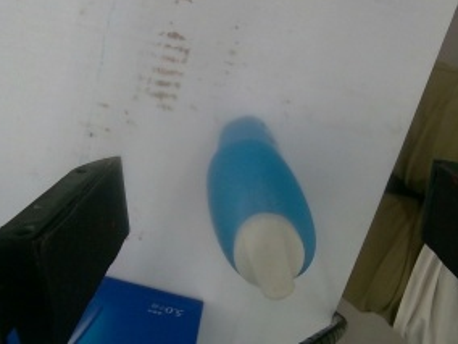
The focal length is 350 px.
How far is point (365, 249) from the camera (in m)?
0.448
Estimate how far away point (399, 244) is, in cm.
44.7
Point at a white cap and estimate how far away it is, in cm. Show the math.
Location: (268, 243)
Edges: (242, 225), (294, 276)
Size in pixels = √((294 − 242)² + (276 − 225)²) = 73 px
Actual size ≈ 3.2 cm
Depth = focal length × actual size ÷ size in pixels = 350 × 3.2 ÷ 73 = 15.3 cm
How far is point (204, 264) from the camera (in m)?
0.363
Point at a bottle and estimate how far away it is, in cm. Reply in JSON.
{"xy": [260, 217], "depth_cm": 16.6}
